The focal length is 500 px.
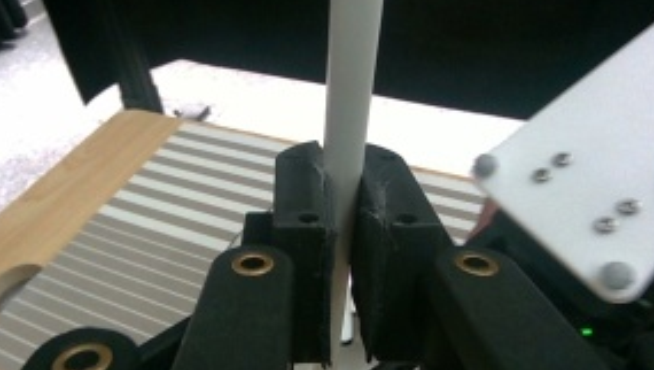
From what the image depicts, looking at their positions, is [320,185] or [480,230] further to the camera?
[480,230]

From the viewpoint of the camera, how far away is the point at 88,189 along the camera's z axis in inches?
18.53

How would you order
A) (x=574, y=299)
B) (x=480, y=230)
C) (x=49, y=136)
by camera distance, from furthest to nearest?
(x=49, y=136) → (x=480, y=230) → (x=574, y=299)

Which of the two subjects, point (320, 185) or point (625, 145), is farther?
point (625, 145)

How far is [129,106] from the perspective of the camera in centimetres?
151.9

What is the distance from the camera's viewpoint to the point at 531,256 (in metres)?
0.190

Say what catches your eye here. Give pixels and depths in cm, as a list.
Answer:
- white stick (352, 76): 8.2 cm

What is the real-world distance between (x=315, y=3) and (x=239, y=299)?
4.336 ft

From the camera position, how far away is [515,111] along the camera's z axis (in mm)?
1299

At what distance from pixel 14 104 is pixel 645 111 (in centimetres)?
203.2

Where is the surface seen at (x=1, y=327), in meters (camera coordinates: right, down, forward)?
(-0.246, 0.108, 0.359)

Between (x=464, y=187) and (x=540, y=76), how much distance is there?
88.0 cm

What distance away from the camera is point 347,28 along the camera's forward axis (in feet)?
0.252

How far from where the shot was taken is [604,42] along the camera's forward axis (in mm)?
1113

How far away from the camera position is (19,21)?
6.914ft

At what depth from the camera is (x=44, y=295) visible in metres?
0.380

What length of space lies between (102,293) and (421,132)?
4.007ft

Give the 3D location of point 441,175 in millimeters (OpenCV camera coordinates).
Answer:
(106, -9, 475)
